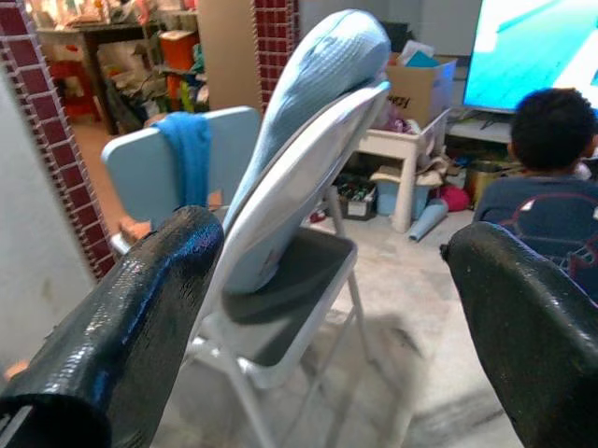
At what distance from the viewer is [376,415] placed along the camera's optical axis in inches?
35.13

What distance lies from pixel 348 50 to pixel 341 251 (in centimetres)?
43.3

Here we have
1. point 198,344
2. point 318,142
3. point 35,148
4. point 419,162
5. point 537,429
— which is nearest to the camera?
point 537,429

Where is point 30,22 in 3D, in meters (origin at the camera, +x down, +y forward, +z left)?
(-0.371, 0.702, 0.497)

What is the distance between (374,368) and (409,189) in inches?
29.27

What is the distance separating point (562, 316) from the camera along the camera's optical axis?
62 mm

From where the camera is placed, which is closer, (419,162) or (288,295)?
(288,295)

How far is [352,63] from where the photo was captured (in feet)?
1.49

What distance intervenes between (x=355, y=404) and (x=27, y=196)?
87.5cm

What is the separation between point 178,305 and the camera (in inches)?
2.94

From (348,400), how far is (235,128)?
0.71m

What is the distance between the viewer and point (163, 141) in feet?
2.46

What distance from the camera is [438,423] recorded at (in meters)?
0.88

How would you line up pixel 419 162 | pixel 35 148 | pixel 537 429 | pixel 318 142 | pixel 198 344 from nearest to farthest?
pixel 537 429 < pixel 318 142 < pixel 198 344 < pixel 35 148 < pixel 419 162

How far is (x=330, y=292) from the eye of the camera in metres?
0.70

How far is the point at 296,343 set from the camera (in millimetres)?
592

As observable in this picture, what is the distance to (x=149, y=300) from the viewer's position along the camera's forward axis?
6.4 cm

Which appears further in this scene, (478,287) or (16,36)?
(16,36)

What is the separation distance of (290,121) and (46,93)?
59.6 centimetres

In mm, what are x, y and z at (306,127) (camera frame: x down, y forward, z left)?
(-96, 385, -9)

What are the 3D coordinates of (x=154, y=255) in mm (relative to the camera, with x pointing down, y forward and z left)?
(6, 71, 27)

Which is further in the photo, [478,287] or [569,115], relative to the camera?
[569,115]

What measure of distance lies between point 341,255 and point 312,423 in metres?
0.42
